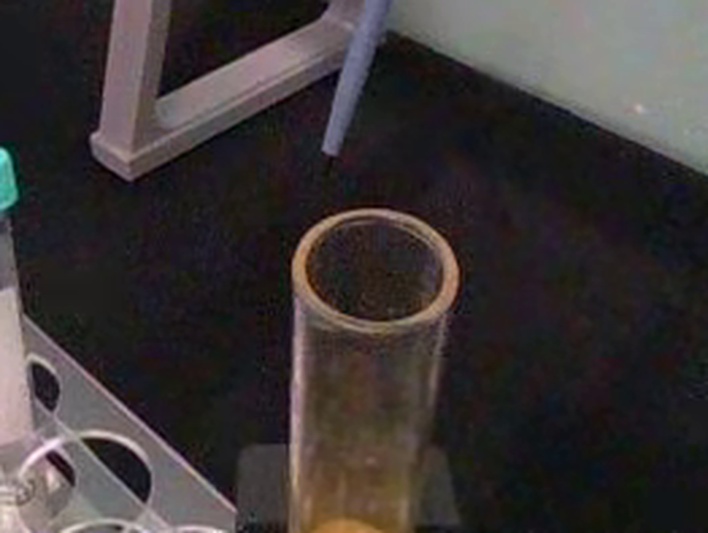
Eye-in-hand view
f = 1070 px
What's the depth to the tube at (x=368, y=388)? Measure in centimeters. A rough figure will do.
Approx. 12 cm
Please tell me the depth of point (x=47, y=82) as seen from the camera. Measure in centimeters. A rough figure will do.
Approx. 48 cm
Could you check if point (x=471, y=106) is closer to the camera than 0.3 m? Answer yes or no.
No
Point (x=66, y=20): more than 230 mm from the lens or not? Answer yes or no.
Yes
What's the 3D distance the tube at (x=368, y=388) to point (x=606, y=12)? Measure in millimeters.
Approx. 372 mm
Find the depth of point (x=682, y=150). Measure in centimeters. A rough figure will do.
Approx. 46 cm
